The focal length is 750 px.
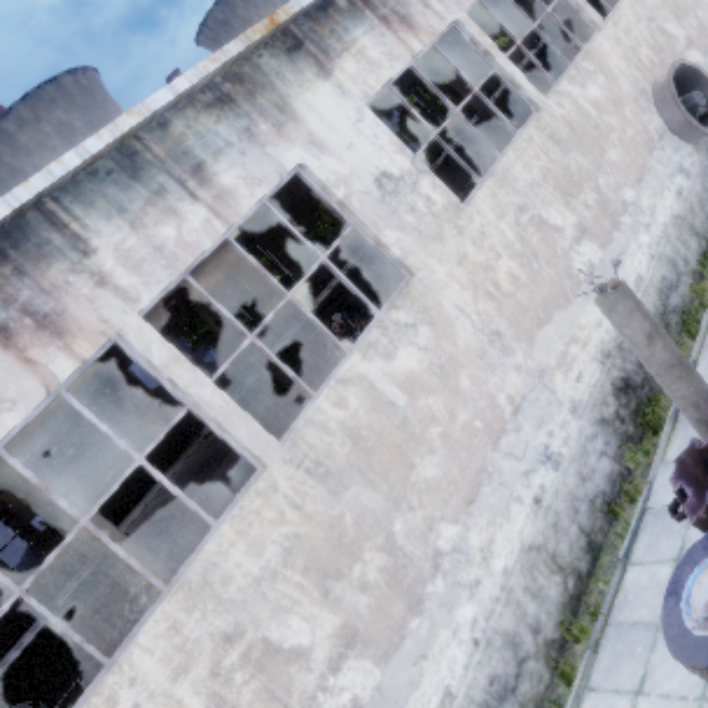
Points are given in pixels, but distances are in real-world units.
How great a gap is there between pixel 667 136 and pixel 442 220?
8.02 m

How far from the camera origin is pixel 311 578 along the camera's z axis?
10.3 meters

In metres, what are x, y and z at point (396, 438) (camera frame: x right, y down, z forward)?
(0.68, 1.18, 11.42)

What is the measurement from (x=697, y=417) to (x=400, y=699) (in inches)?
216

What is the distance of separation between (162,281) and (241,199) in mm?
1851

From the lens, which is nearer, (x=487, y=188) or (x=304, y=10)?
(x=304, y=10)

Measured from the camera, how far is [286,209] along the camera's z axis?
33.5 metres

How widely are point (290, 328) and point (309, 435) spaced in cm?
2105

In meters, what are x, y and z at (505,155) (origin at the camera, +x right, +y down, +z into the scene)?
(3.07, -4.03, 14.37)

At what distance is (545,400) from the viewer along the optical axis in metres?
13.0

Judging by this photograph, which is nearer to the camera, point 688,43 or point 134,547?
point 134,547

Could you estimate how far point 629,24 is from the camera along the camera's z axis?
18.0 metres

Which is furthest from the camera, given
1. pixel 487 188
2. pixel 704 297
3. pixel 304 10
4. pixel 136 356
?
pixel 704 297

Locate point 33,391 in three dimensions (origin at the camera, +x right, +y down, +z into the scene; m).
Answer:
(-3.71, 0.36, 9.29)

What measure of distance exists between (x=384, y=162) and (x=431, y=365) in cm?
367

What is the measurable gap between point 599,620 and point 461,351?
4.50m

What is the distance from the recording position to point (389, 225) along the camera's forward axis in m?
12.5

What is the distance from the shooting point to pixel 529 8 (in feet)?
138

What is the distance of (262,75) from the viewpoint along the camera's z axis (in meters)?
12.1

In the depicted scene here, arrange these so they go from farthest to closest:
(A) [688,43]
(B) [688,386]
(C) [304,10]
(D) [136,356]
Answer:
(A) [688,43]
(C) [304,10]
(D) [136,356]
(B) [688,386]

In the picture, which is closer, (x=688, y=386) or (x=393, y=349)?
(x=688, y=386)

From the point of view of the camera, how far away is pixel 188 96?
11.3m

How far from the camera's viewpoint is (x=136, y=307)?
10.1 metres
